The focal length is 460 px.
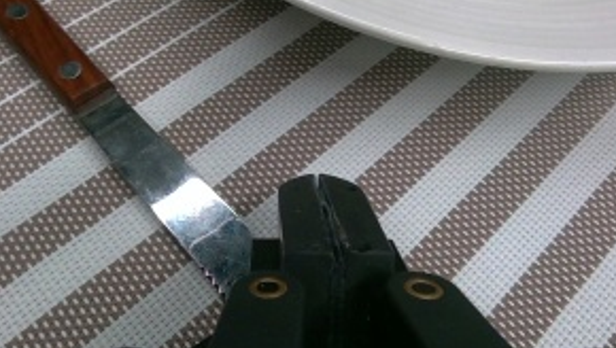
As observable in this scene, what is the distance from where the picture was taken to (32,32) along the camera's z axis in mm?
124

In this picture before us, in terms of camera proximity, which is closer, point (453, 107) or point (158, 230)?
point (158, 230)

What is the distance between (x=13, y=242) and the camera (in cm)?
10.6

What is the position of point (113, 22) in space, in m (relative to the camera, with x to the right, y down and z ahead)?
(-0.059, -0.046, 0.138)

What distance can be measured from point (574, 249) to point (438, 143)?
0.04m

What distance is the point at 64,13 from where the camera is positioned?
0.14 meters

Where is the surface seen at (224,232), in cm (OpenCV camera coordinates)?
(-2.0, 1.4, 11.1)

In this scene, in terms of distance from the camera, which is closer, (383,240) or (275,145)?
(383,240)

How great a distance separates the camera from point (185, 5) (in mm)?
143

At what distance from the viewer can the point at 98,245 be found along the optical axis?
0.11 metres

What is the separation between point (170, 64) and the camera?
133 millimetres

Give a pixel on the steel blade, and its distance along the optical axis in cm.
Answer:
(166,179), 11.5 cm

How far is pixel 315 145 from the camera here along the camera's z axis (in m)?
0.13

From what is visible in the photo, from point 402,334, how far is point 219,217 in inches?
2.38

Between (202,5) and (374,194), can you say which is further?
(202,5)

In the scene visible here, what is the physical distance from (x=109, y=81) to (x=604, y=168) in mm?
138

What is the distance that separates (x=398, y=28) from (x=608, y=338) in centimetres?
8.8

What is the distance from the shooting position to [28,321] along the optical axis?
0.323 ft
